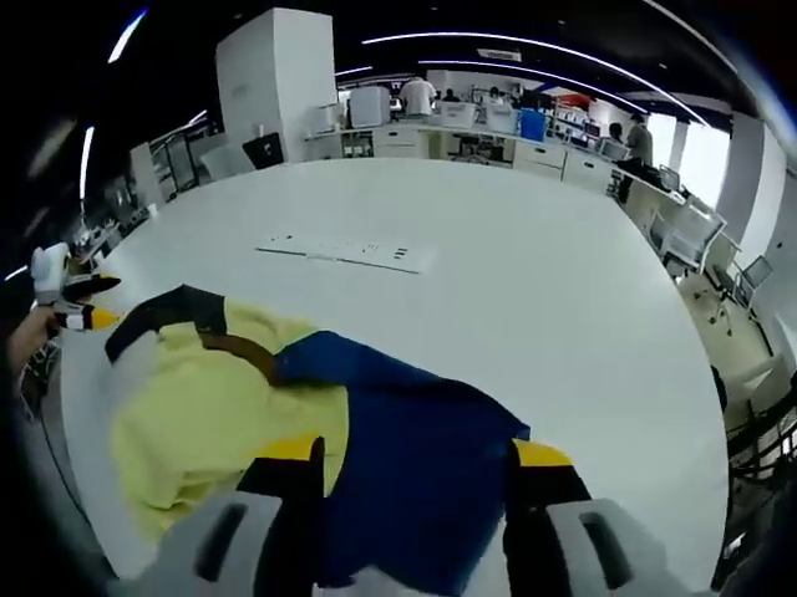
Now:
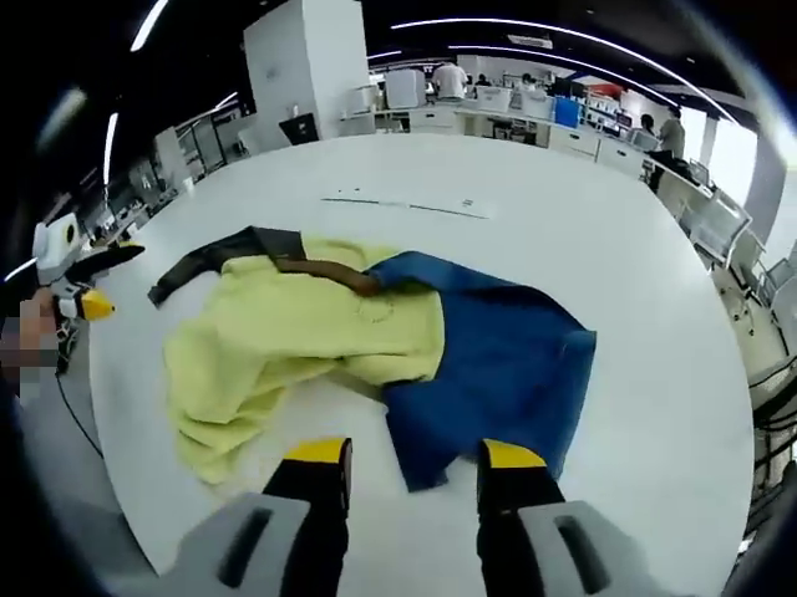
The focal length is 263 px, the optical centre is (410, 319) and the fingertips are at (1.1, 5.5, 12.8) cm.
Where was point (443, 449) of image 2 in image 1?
[354, 556]
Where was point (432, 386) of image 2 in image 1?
[330, 502]
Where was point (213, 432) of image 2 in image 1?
[158, 514]
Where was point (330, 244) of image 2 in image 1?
[248, 317]
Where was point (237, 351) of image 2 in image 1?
[160, 457]
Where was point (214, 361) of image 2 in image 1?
[147, 458]
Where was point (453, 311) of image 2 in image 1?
[361, 410]
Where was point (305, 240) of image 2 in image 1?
[227, 310]
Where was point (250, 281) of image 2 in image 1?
[180, 356]
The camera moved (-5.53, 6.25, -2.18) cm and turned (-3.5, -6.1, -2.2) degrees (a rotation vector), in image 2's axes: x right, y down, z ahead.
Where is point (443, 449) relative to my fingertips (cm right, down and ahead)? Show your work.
In image 1: (354, 556)
Lens distortion: too large to triangulate
Depth ≈ 13.3 cm
Right of the camera ≈ 1.8 cm
Down from the camera ≈ 7.2 cm
Offset = (right, down, depth) - fingertips = (1.8, 7.2, 13.3) - (1.1, 5.5, 12.8) = (0.7, 1.7, 0.5) cm
If I closed now, would that point be between the fingertips? maybe
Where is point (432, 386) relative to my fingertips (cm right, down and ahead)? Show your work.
In image 1: (330, 502)
Lens distortion: too large to triangulate
Depth ≈ 16.4 cm
Right of the camera = (x - centre x) · depth / focal length = (432 - 410) · 16.4 / 263 = 1.4 cm
Down from the camera = (y - centre y) · depth / focal length = (386 - 319) · 16.4 / 263 = 4.2 cm
Offset = (right, down, depth) - fingertips = (1.4, 4.2, 16.4) - (1.1, 5.5, 12.8) = (0.3, -1.3, 3.6) cm
If I closed now, would that point be between the fingertips? no
